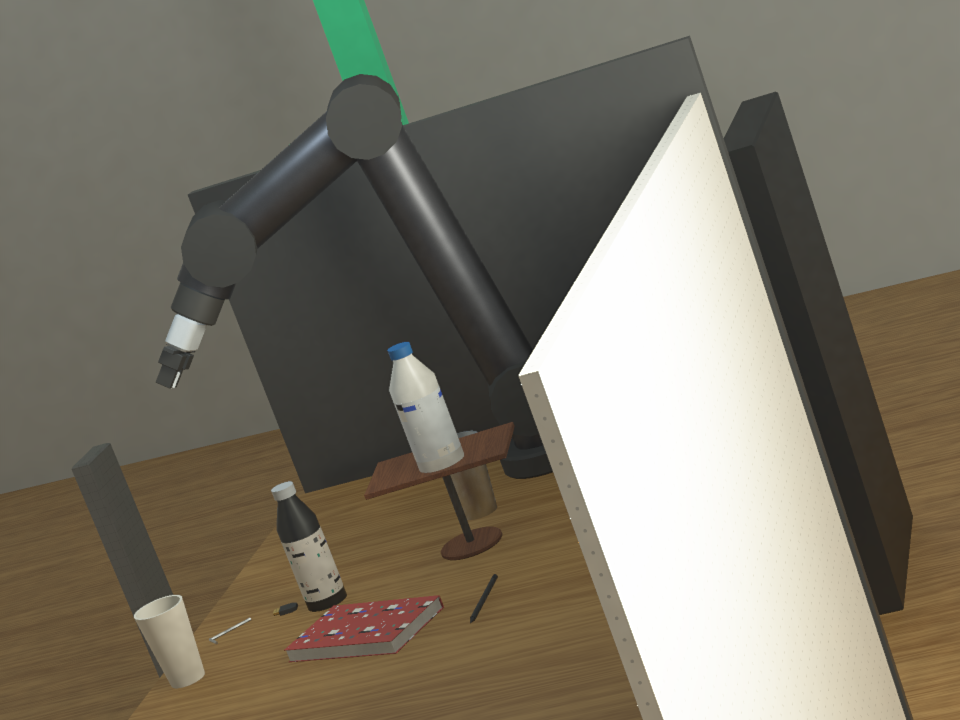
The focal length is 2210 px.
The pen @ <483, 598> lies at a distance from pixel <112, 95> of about 14 ft.
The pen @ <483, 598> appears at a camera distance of 9 ft.
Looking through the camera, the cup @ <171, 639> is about 9 ft away.
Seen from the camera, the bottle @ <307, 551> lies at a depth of 9 ft.
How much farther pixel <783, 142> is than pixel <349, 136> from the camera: 4 ft.
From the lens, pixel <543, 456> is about 10 ft away.
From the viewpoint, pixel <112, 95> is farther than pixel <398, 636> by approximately 13 ft.
